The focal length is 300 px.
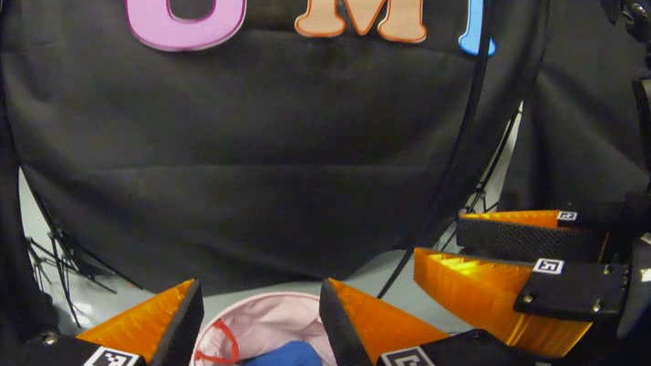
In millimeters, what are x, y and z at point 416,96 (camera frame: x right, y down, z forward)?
(237, -235, 675)

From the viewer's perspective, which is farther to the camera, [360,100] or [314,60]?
[360,100]

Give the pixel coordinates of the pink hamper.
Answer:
[263,321]

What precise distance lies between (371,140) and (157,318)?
0.678m

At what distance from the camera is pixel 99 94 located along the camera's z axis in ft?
1.413

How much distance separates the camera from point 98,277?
3.065 feet

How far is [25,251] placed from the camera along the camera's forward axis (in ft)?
1.369

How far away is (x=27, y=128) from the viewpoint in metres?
0.383

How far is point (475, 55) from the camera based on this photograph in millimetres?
646

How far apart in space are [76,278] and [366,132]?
1.345m

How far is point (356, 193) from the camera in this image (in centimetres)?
83.8

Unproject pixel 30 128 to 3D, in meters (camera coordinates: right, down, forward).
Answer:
(-0.653, -0.129, 0.388)

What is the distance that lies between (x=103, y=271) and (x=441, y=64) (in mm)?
1370

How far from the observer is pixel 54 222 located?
23.54 inches

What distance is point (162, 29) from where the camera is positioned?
40.5 cm

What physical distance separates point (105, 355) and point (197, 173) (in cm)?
59.9

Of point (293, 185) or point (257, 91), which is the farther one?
point (293, 185)

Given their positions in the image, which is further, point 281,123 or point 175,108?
point 281,123
